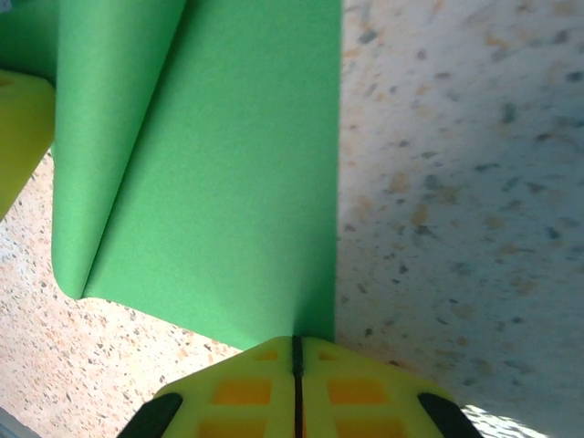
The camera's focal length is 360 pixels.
Question: Say which is more distant from the camera: the spot at pixel (x=27, y=403) or the spot at pixel (x=243, y=318).
Answer: The spot at pixel (x=27, y=403)

Question: Give me the range from the camera to the flat paper at (x=219, y=182). Answer in centimeters.
Answer: Around 8.6 centimetres

Question: Need depth of the spot at pixel (x=460, y=161) from the camera. Answer in centimeters.
Answer: Around 6.1 centimetres

